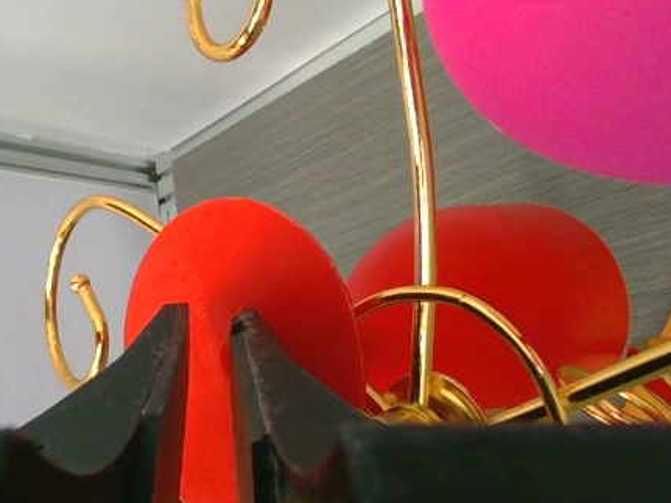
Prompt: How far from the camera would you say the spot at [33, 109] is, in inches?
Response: 23.8

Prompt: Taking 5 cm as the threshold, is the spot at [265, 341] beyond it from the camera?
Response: Yes.

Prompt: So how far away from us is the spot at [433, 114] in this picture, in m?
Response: 0.512

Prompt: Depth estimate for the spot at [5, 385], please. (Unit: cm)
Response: 60.9

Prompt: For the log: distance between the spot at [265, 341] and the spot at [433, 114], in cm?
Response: 41.9

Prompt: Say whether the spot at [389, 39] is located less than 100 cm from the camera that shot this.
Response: Yes.

